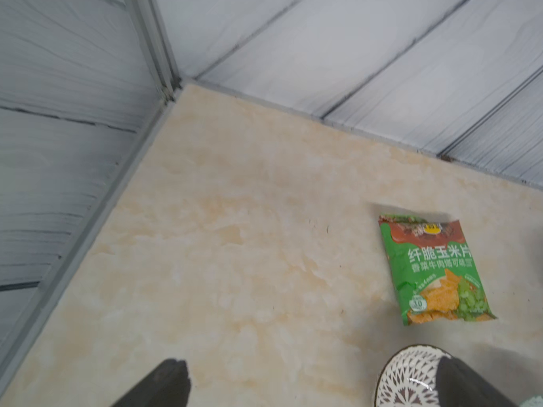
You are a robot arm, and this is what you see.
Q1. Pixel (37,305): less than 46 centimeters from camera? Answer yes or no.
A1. yes

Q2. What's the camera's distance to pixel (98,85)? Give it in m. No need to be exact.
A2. approximately 0.40 meters

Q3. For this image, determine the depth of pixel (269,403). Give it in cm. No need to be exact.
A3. approximately 28 centimeters

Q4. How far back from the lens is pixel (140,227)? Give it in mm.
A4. approximately 356 millimeters

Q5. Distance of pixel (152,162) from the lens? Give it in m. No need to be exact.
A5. approximately 0.40 meters

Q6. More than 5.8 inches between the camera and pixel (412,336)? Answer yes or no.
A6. yes

